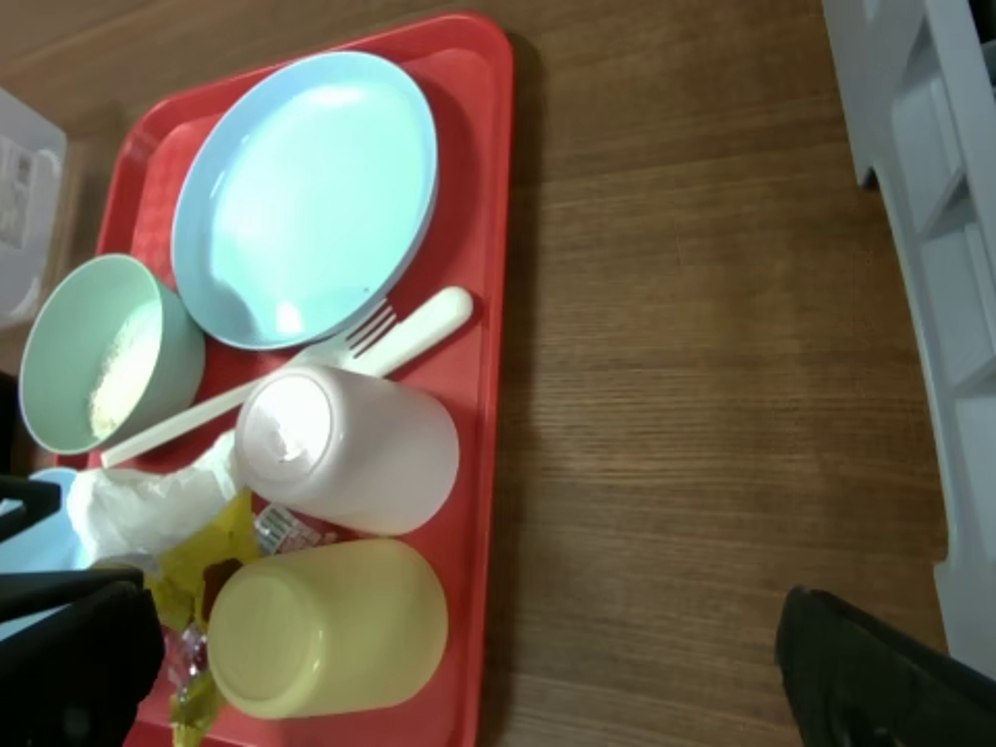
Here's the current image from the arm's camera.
<question>Nudge the white tissue a little leftward in the picture: are the white cup at [343, 436] and the white tissue then further apart or closer together?</question>
<answer>further apart</answer>
<question>Sweeping your gaze up the frame from its lower edge, which would you notice first, the white cup at [343, 436] or the yellow cup at [330, 613]?</question>
<answer>the yellow cup</answer>
<question>Approaching the white tissue to sweep it apart from the yellow cup at [330, 613]: come at it from the left or right, in camera terms?</question>
<answer>right</answer>
<question>Treated as a south-up map, would the white cup at [343, 436] lie to the south of the yellow cup at [330, 613]?</question>
<answer>yes</answer>
